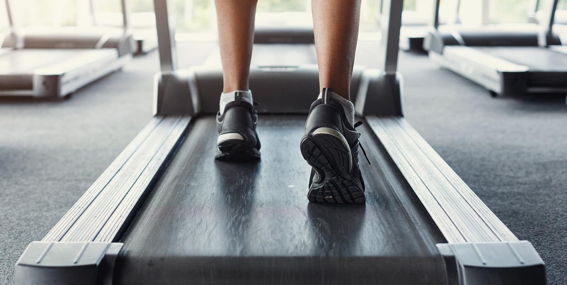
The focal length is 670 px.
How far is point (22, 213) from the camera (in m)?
1.492
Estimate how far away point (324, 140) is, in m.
1.147
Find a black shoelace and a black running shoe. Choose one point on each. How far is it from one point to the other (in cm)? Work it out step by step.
Black shoelace: pixel (360, 144), depth ≈ 133.0 cm
Black running shoe: pixel (331, 154), depth ≈ 116.2 cm
Gap across the image ≈ 7.2 cm
Depth gap = 133.0 - 116.2 = 16.8 cm
Distance = sqrt(gap across the image^2 + depth gap^2) = sqrt(7.2^2 + 16.8^2) = 18.3 cm
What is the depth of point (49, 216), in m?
1.479
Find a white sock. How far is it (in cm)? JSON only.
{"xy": [344, 105], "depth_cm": 122.5}
